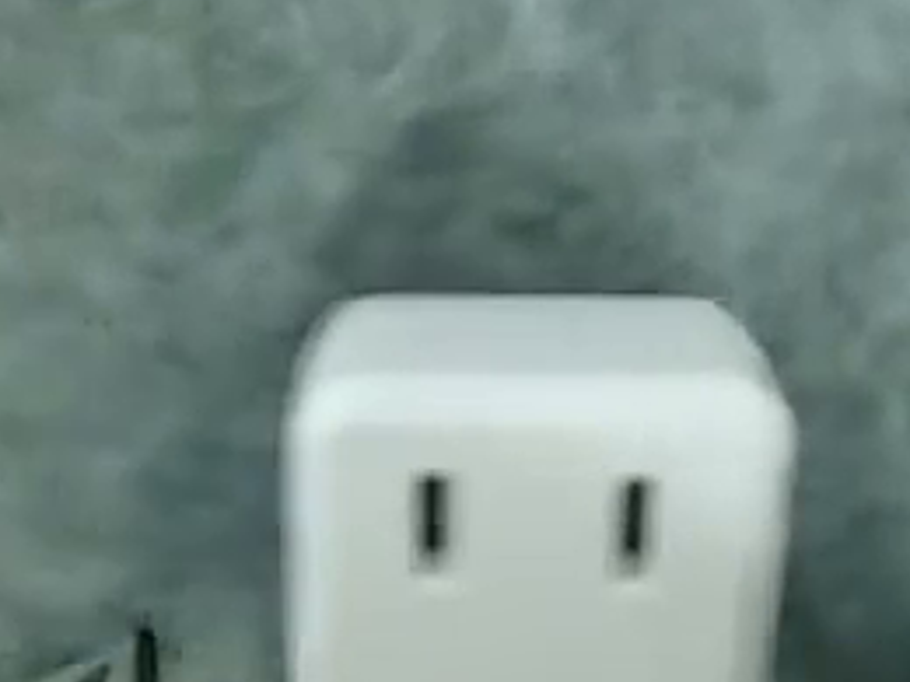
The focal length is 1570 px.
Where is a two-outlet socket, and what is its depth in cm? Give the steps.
Pixel: (537, 491)
Opposite edges: (292, 680), (764, 680)
Span in the image = 764 - 292 = 472 px
Actual span: about 3.1 cm
Depth = focal length * actual span / span in the image = 1570 * 3.1 / 472 = 10.3 cm
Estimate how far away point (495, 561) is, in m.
0.099
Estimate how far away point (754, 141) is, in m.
0.107
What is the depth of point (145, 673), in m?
0.124
